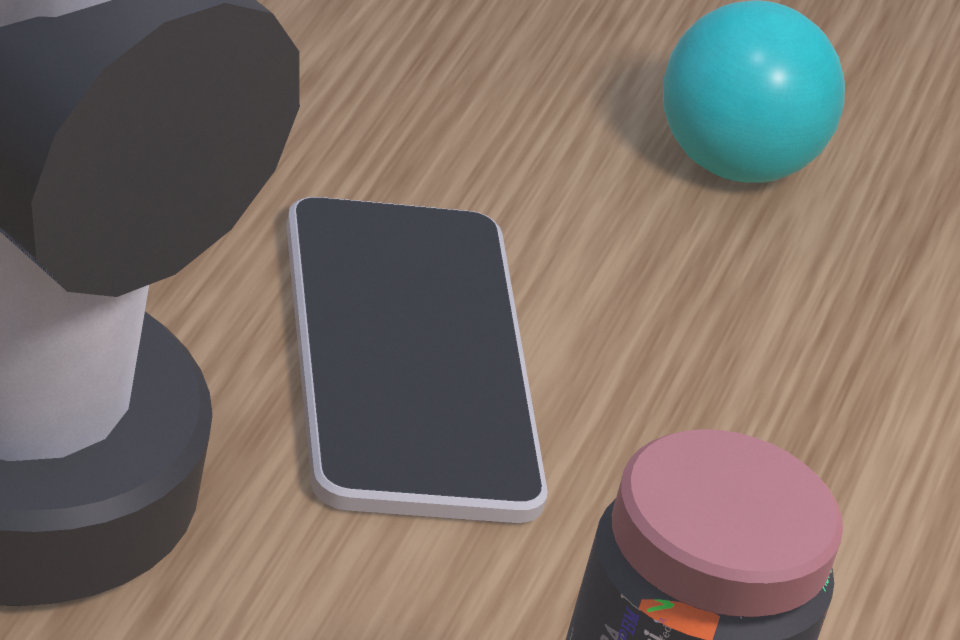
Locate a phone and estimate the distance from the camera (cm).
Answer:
[412,363], 103.7 cm

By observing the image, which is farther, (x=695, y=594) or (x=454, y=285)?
(x=454, y=285)

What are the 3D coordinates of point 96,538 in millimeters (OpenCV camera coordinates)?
(-102, 58, 924)

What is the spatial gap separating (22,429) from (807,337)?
0.288 metres

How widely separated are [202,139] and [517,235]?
256 millimetres

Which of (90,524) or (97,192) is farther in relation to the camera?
(90,524)

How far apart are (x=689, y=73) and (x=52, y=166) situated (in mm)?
344

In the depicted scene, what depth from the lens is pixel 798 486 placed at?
33.64 inches

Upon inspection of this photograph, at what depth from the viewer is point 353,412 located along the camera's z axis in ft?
3.326

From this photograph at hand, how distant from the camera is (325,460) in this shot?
99.4 centimetres

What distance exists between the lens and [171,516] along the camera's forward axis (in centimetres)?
94.6

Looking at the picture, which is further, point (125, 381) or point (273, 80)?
point (125, 381)

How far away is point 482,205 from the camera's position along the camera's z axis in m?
1.121

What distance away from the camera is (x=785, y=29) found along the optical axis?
1127 millimetres

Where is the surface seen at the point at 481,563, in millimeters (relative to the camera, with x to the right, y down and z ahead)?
(0, 69, 985)

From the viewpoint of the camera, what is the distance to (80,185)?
847 mm

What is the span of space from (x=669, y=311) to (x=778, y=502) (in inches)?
9.94

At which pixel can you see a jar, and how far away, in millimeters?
(711, 545), 831 millimeters

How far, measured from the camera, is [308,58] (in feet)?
3.834
